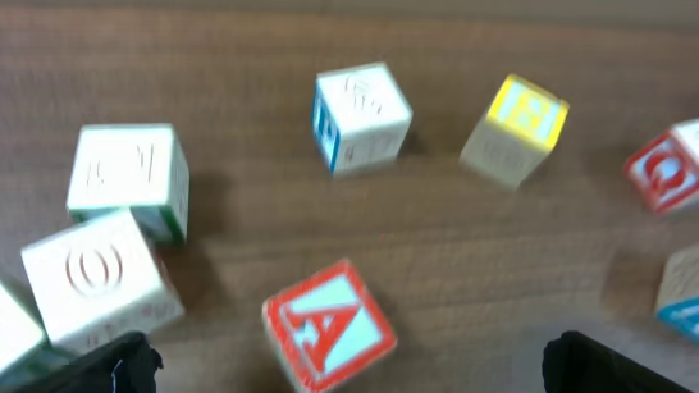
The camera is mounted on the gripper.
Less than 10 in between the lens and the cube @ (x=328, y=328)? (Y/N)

Y

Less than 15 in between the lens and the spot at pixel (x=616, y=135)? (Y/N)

Y

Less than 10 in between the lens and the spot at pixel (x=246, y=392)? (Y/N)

Y

